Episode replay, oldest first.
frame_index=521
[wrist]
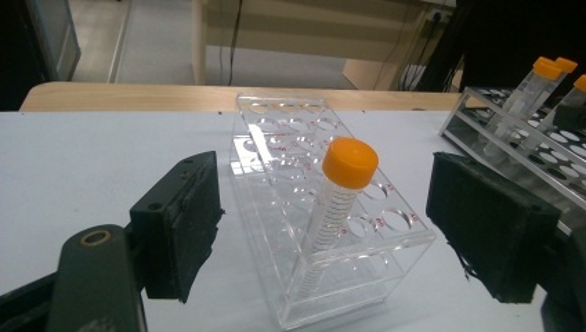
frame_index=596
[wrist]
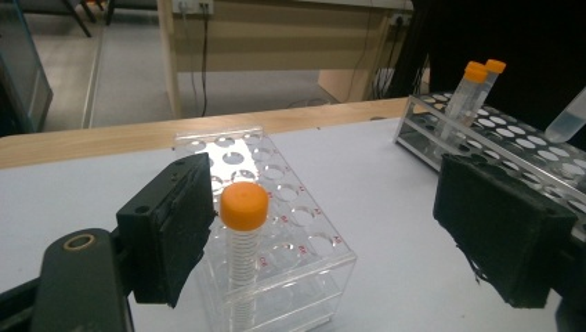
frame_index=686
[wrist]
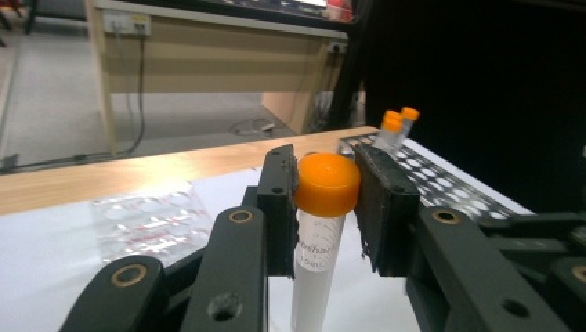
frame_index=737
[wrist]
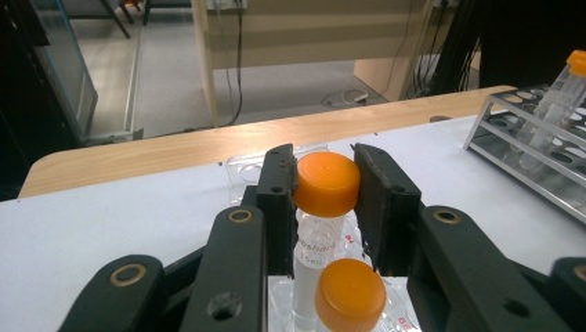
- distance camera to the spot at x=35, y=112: 105.1 centimeters
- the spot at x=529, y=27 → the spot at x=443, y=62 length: 34.0 centimeters
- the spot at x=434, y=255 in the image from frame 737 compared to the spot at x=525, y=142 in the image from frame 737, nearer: the spot at x=434, y=255 in the image from frame 737
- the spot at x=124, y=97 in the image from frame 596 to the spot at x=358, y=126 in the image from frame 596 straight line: 187.3 centimeters
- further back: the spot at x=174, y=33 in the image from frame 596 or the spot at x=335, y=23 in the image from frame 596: the spot at x=335, y=23 in the image from frame 596
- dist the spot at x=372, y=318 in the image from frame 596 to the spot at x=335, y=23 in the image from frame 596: 160.4 centimeters
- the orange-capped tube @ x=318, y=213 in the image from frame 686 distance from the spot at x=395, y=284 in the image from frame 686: 26.6 centimeters
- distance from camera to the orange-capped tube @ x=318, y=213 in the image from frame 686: 10.0 centimeters
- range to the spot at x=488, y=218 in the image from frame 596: 7.7 centimeters
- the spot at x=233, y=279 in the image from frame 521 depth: 19.7 centimeters
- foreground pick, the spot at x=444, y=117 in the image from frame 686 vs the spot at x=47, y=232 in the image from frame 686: the spot at x=47, y=232 in the image from frame 686
